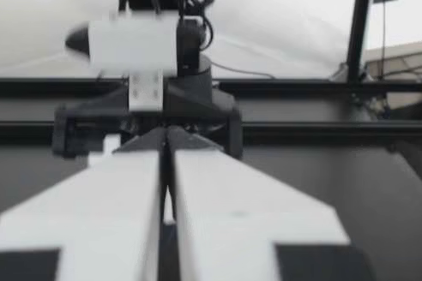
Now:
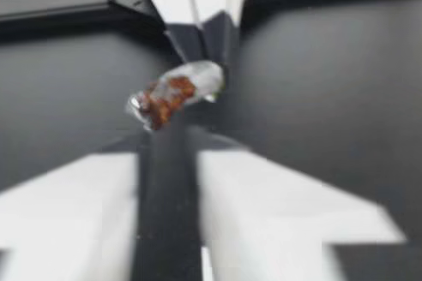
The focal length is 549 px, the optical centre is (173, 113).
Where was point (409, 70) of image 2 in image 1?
[334, 200]
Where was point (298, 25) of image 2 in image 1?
[253, 157]
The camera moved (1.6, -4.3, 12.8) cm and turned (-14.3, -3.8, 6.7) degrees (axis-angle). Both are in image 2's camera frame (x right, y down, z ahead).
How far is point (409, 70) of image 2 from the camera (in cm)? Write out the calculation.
Same point in image 1: (334, 200)
Lens distortion: small
Without the rotation = (334, 200) rotated by (14.3, 3.8, -6.7) degrees = (375, 41)
Parallax in x = 375 - 409 = -34 px
Pixels from centre = 375 - 173 = 202 px
Depth = (focal length * move right - pixels from centre * move ahead) / parallax = (549 * 1.6 - 202 * 12.8) / (-34) = (878.4 - 2585.6) / (-34) = -1707.2 / (-34) = 50.2 cm
